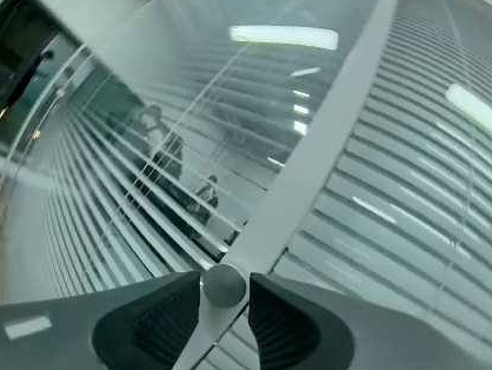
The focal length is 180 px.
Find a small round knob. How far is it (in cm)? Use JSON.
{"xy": [224, 284], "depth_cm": 8.6}
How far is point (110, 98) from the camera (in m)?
0.356
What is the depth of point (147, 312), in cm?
4.7
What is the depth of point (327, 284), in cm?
11.7
